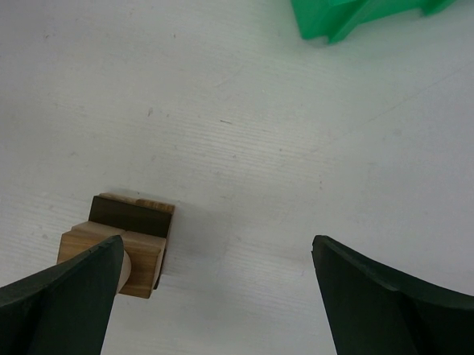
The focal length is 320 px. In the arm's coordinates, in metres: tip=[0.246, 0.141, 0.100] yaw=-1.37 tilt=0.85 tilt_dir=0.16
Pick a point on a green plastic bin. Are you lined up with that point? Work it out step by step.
Green plastic bin: pixel (361, 16)
Where the gripper would land, going straight down: (215, 215)
Gap right in the image ≈ 0.106 m
Gap up in the image ≈ 0.148 m
Image right, in the arm's axes = (cos(yaw), sin(yaw)) = (cos(-1.37), sin(-1.37)) = (0.199, -0.980)
Image up, in the arm's axes = (-sin(yaw), cos(yaw)) = (0.980, 0.199)
Move = gap right × image right + gap up × image up = 0.106 × (0.199, -0.980) + 0.148 × (0.980, 0.199) = (0.166, -0.074) m
Target = tip + move = (0.246, 0.141) + (0.166, -0.074) = (0.412, 0.067) m
Distance to move = √(0.166² + (-0.074)²) = 0.182 m
Lined up (within 0.02 m)? 0.182 ≥ 0.02, so no
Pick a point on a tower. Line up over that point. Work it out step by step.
Tower: pixel (131, 234)
Where the gripper would land, going straight down: (215, 215)
Gap right in the image ≈ -0.058 m
Gap up in the image ≈ -0.010 m
Image right, in the arm's axes = (cos(yaw), sin(yaw)) = (cos(-1.37), sin(-1.37)) = (0.199, -0.980)
Image up, in the arm's axes = (-sin(yaw), cos(yaw)) = (0.980, 0.199)
Move = gap right × image right + gap up × image up = -0.058 × (0.199, -0.980) + (-0.010) × (0.980, 0.199) = (-0.021, 0.055) m
Target = tip + move = (0.246, 0.141) + (-0.021, 0.055) = (0.225, 0.196) m
Distance to move = √((-0.021)² + 0.055²) = 0.059 m
Lined up already (within 0.02 m)? 0.059 ≥ 0.02, so no
